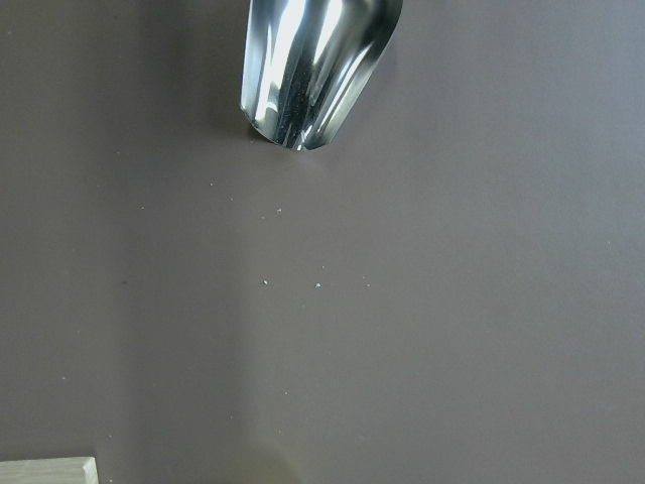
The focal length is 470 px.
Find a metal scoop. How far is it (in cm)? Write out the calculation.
Location: (312, 71)
Edges: (242, 75), (371, 75)
Apparent span = 371 − 242 = 129 px
True span ≈ 8.8 cm
Depth = focal length × true span / apparent span = 470 × 8.8 / 129 = 32.1 cm
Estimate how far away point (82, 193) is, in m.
0.346
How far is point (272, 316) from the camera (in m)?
0.353
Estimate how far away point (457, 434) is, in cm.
36.1
